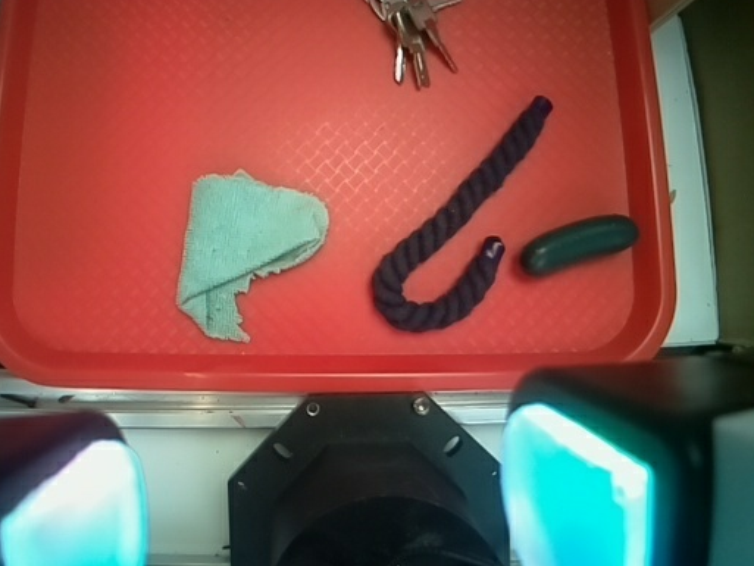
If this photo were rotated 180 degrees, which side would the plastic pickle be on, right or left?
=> left
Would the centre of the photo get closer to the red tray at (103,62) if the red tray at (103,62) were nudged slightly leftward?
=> no
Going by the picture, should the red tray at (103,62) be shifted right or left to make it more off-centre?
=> left
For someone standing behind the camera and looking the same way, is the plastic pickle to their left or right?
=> right
